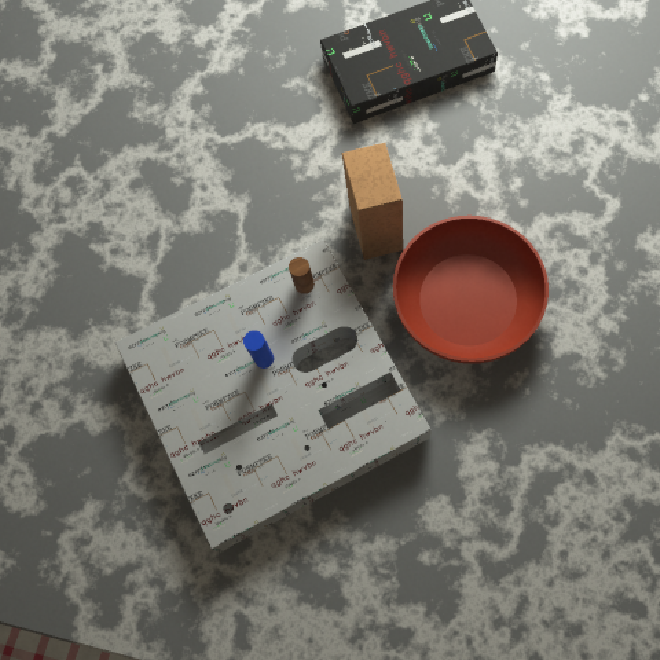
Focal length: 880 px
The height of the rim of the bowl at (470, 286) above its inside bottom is 3.3 cm.
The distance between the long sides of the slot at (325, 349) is 2.4 cm.
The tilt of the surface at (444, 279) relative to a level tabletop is 0 degrees.
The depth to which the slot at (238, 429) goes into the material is 1.0 cm.
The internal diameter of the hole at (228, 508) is 0.9 cm.
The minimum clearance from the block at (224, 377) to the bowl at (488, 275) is 2.4 cm.
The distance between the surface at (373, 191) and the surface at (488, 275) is 14.7 cm.
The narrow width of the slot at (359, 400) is 1.9 cm.
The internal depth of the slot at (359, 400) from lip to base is 2.6 cm.
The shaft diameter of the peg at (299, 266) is 1.7 cm.
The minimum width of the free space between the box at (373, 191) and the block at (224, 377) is 2.7 cm.
